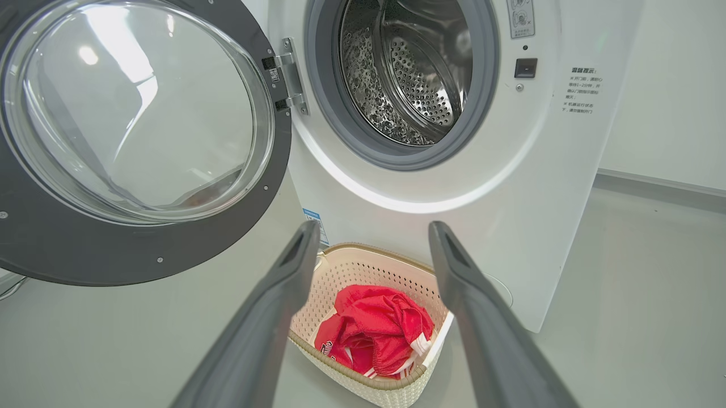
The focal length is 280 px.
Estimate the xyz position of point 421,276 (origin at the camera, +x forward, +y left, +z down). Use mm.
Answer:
(525, -118, 139)

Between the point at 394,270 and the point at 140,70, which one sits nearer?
the point at 140,70

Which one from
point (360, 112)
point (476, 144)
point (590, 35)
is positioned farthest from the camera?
point (360, 112)

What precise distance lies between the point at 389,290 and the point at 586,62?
1.379 feet

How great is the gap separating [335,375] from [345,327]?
7.1cm

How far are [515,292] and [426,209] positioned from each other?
201 mm

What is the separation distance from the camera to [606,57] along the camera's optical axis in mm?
248

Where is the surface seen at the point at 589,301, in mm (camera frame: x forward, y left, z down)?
(550, -474, 203)

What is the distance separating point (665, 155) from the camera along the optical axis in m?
0.720

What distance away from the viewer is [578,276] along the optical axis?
604mm

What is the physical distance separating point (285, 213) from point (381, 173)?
54.2 cm

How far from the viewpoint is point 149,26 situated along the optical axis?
24.7cm

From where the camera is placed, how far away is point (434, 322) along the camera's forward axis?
19.40 inches

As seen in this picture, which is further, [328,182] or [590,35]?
[328,182]

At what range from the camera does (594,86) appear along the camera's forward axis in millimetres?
264

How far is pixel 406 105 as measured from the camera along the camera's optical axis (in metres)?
0.511

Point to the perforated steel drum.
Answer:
(408, 74)

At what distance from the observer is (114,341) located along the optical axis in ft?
2.100
